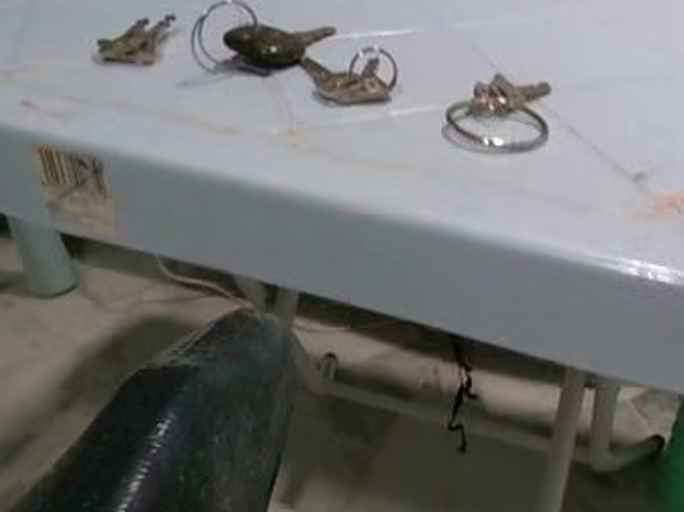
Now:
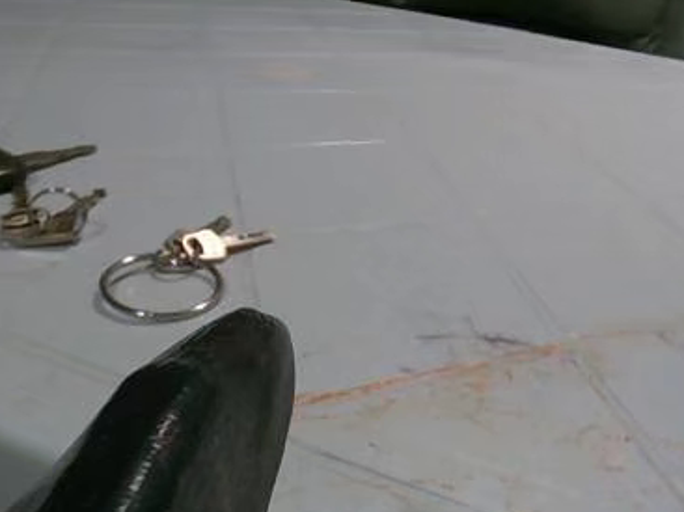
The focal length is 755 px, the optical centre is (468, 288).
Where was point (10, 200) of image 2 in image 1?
[303, 70]
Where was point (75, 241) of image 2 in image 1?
[389, 97]
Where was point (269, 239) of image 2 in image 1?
[549, 88]
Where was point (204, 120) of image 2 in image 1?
[400, 5]
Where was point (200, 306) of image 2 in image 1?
[538, 138]
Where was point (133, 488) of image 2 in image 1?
on the gripper
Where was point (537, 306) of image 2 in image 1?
out of view
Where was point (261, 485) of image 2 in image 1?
on the gripper
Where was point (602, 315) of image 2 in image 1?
out of view
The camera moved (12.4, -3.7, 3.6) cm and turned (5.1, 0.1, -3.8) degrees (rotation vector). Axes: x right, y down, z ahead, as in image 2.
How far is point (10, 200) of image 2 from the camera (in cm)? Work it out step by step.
Match in image 1: (303, 70)
Lens distortion: small
With the camera's turn undone = (303, 70) rotated by (-5.1, -0.1, 3.8) degrees = (318, 131)
Parallax in x = 318 - 10 = 308 px
Pixels from centre = 318 - 468 = -150 px
Depth = (focal length * move right - pixels from centre * move ahead) / parallax = (755 * 12.4 - (-150) * 3.6) / 308 = (9362 - (-540)) / 308 = 9902 / 308 = 32.1 cm
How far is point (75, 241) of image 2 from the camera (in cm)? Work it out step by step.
Match in image 1: (389, 97)
Lens distortion: small
With the camera's turn undone = (389, 97) rotated by (-5.1, -0.1, 3.8) degrees = (400, 162)
Parallax in x = 400 - 75 = 325 px
Pixels from centre = 400 - 468 = -68 px
Depth = (focal length * move right - pixels from centre * move ahead) / parallax = (755 * 12.4 - (-68) * 3.6) / 325 = (9362 - (-244.8)) / 325 = 9606.8 / 325 = 29.6 cm
